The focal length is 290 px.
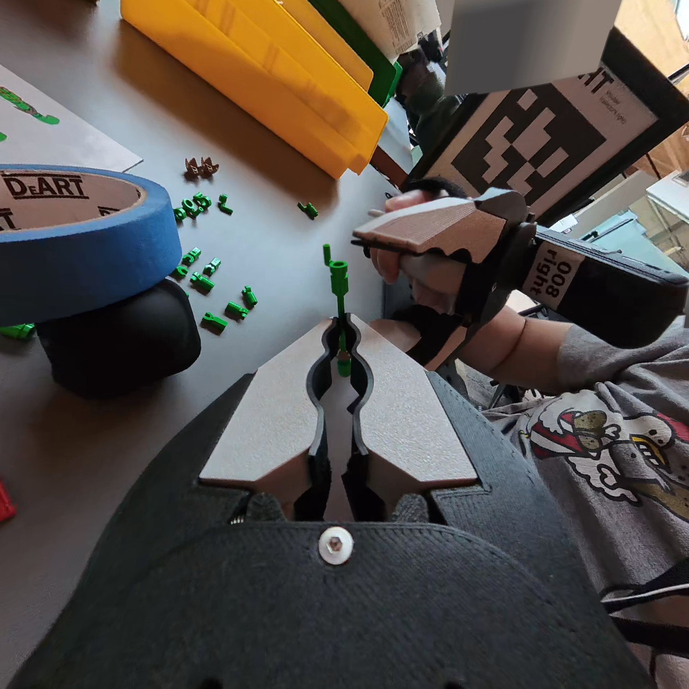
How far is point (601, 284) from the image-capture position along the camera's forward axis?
17.0cm

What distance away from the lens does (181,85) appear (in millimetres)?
294

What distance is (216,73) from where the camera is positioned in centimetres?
31.8

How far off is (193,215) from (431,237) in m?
0.18

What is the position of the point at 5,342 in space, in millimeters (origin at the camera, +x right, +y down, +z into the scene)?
(-138, -1, 117)

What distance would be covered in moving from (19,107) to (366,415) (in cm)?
27.3

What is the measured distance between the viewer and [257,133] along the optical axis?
34.4 cm

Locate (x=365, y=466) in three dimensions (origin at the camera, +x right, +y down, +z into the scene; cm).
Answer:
(0.5, 3.0, 7.1)

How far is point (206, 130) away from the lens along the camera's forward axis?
282mm

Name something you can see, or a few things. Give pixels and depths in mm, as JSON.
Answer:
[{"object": "thin green lego stem", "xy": [338, 283], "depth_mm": 127}, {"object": "grey table", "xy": [261, 186], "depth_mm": 292}, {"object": "yellow bin", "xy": [261, 78], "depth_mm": 320}, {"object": "blue tape roll", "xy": [85, 238], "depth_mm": 88}]

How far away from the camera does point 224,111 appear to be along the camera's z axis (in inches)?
12.65

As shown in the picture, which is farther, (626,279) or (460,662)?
(626,279)

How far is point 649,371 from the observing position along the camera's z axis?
0.28m

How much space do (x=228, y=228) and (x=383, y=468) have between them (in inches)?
8.98

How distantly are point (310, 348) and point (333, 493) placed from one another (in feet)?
0.36

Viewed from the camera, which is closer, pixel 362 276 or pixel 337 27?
pixel 362 276

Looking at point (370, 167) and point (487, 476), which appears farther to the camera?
point (370, 167)

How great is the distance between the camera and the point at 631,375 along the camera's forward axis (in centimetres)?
29.1
